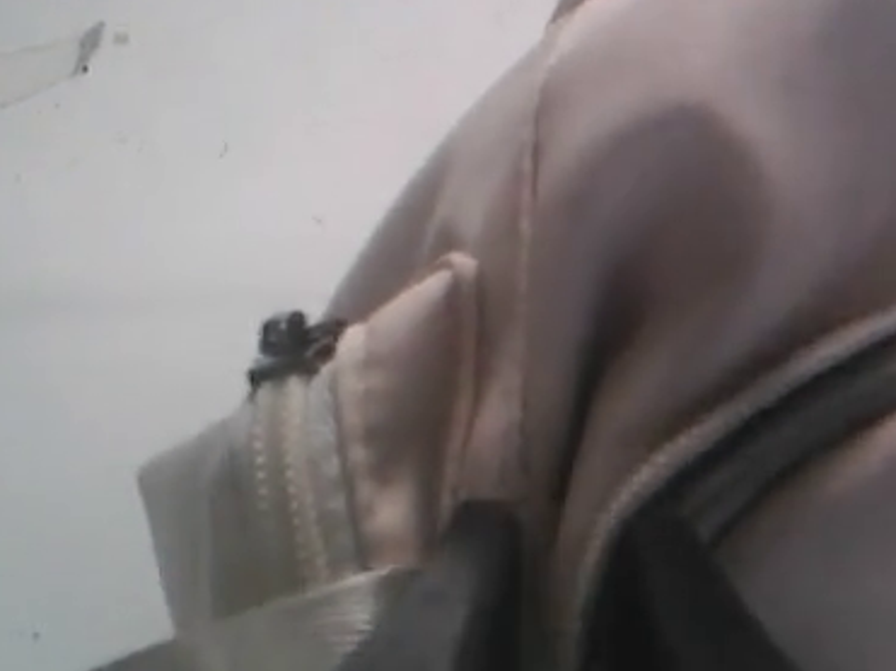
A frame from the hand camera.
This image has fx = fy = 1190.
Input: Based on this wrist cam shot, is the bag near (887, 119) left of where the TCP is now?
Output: No.
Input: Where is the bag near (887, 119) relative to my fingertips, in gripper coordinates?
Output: Right by 0.037 m; up by 0.042 m; forward by 0.032 m.
